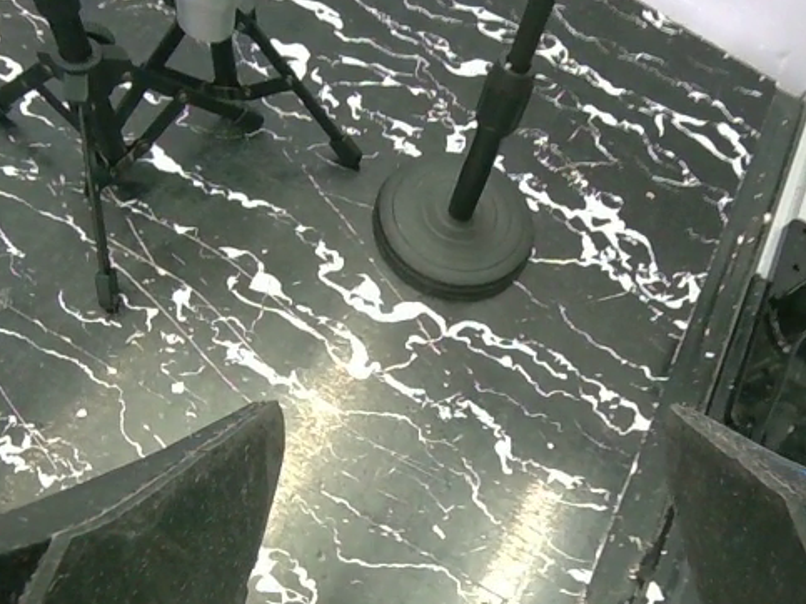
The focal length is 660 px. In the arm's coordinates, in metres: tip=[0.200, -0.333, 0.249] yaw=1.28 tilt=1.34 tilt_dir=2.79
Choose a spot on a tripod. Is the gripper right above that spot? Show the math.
Tripod: pixel (85, 60)
Going straight down, the gripper lands at: (369, 557)
Error right in the image ≈ -0.166 m
Error up in the image ≈ 0.209 m
Image right, in the arm's axes = (cos(yaw), sin(yaw)) = (cos(1.28), sin(1.28)) = (0.287, 0.958)
Image up, in the arm's axes = (-sin(yaw), cos(yaw)) = (-0.958, 0.287)
Move = error right * image right + error up * image up = -0.166 * (0.287, 0.958) + 0.209 * (-0.958, 0.287) = (-0.248, -0.099) m
Goal = tip + move = (0.200, -0.333) + (-0.248, -0.099) = (-0.048, -0.432) m
Length of the move = sqrt((-0.248)^2 + (-0.099)^2) = 0.267 m
Lined up (within 0.02 m)? 0.267 >= 0.02, so no
